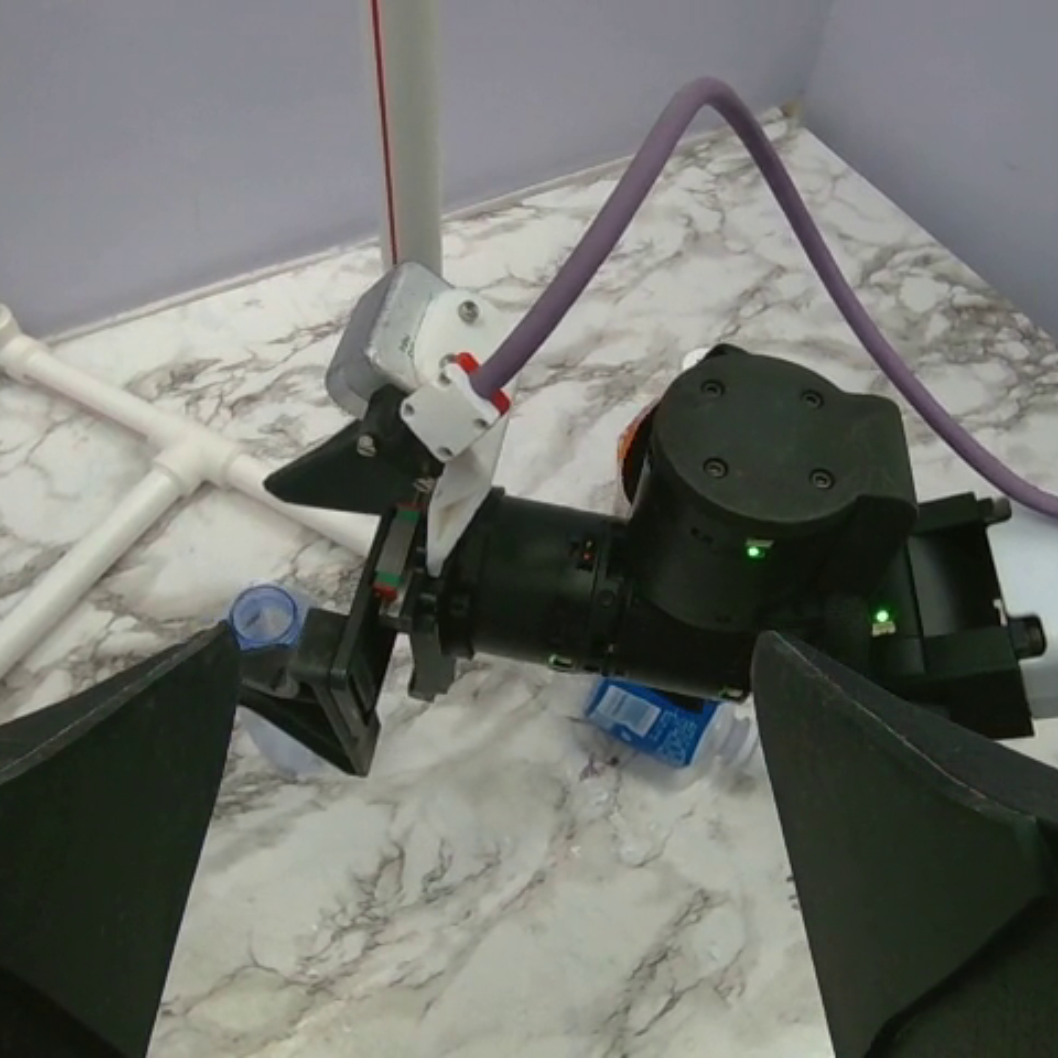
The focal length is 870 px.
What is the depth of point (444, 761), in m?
0.529
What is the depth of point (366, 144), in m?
0.711
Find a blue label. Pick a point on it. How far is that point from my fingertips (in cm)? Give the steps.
Where the fingertips would meet: pixel (494, 649), depth ≈ 14.9 cm
Blue label: pixel (631, 715), depth ≈ 50.8 cm
Forward = object depth - fingertip depth = 50.8 - 14.9 = 35.9 cm
Right of the fingertips ≈ 6.4 cm
Down from the fingertips ≈ 8.4 cm
Total distance = √(forward² + right² + down²) = √(35.9² + 6.4² + 8.4²) = 37.4 cm
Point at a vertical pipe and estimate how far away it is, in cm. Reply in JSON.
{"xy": [411, 60], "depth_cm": 27.6}
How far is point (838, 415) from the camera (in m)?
0.231
